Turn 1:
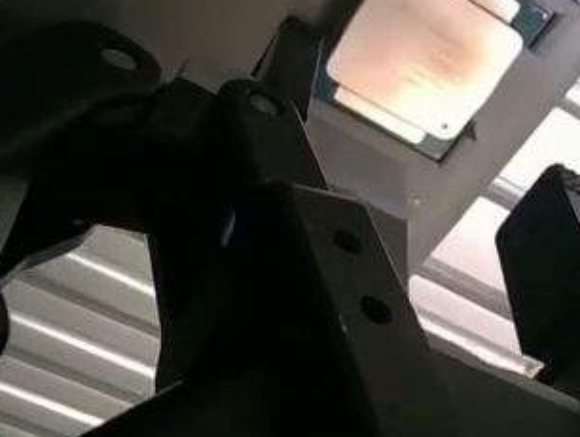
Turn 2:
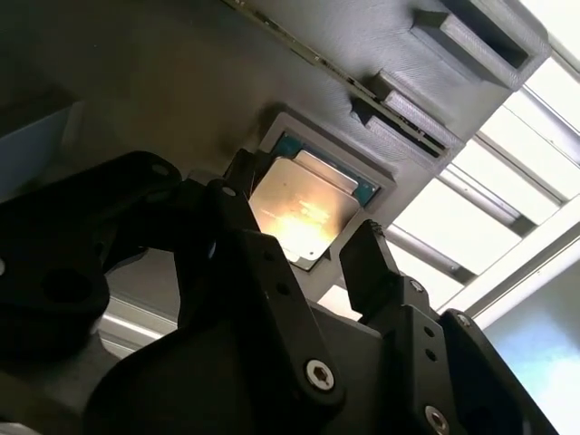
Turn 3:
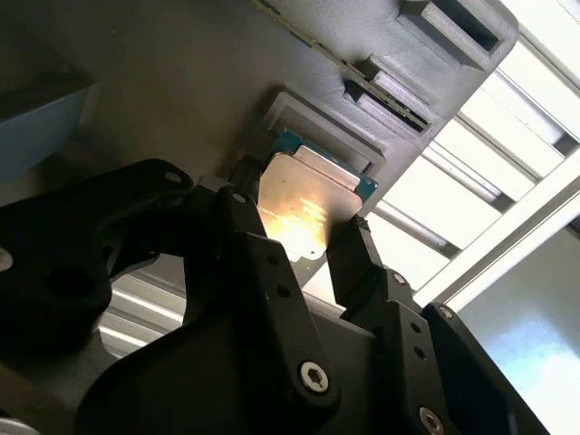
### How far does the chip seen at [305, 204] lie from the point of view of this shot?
about 14.4 centimetres

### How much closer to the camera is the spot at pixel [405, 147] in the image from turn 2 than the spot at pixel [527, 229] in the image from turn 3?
8.1 centimetres

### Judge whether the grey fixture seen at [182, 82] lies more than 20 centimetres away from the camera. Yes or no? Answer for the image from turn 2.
no

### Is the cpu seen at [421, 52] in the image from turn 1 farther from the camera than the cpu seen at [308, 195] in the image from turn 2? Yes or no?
yes

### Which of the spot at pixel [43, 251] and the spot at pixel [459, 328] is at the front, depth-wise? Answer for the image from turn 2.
the spot at pixel [43, 251]

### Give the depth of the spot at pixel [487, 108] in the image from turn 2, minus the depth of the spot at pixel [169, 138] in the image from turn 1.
3.4 centimetres

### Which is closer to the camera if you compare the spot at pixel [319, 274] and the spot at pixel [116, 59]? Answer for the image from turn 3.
the spot at pixel [116, 59]

